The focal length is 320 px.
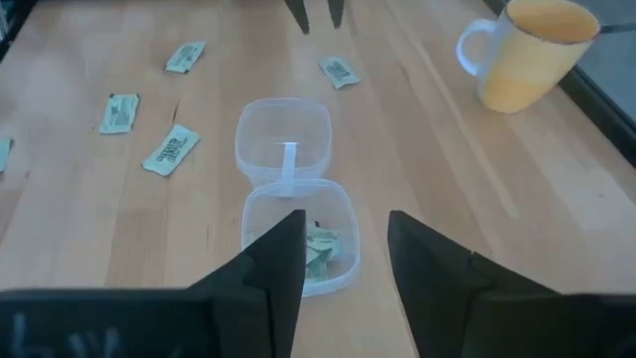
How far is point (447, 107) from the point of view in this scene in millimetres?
394

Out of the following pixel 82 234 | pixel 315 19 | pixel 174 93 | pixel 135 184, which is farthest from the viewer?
pixel 315 19

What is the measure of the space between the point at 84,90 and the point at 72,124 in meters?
0.060

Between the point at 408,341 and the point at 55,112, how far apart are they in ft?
1.495

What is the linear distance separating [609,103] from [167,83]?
549 mm

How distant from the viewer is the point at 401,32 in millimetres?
489

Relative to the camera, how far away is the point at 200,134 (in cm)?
36.1

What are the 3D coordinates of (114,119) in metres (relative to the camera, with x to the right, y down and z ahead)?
(-0.239, -0.069, 0.372)

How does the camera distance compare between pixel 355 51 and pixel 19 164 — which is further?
pixel 355 51

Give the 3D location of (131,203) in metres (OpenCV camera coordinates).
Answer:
(-0.181, 0.024, 0.308)

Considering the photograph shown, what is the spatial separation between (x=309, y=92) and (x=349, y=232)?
0.651ft

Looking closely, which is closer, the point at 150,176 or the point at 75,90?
the point at 150,176

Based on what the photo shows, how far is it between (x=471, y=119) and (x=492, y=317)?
1.232 ft

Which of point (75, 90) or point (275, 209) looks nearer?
point (275, 209)

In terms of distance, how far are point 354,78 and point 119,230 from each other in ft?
1.056

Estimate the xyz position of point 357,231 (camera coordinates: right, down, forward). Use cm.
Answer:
(3.5, 4.8, 28.8)

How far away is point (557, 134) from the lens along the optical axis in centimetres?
37.1

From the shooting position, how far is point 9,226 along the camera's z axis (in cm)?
29.2

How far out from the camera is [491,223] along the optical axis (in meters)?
0.304

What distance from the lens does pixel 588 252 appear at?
28.9 centimetres

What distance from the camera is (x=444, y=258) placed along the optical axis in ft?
0.233

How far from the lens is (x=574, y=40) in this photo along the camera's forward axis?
0.320 meters

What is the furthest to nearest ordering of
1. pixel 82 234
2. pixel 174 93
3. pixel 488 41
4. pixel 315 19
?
1. pixel 315 19
2. pixel 174 93
3. pixel 488 41
4. pixel 82 234
